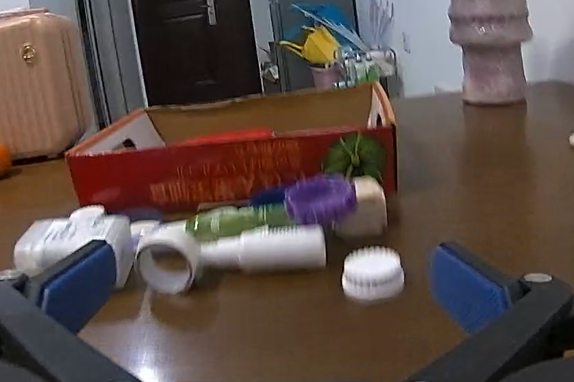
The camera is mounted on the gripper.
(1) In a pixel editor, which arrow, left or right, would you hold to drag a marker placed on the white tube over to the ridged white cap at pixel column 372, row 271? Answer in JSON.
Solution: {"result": "right"}
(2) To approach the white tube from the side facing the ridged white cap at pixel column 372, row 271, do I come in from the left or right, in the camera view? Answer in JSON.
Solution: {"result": "right"}
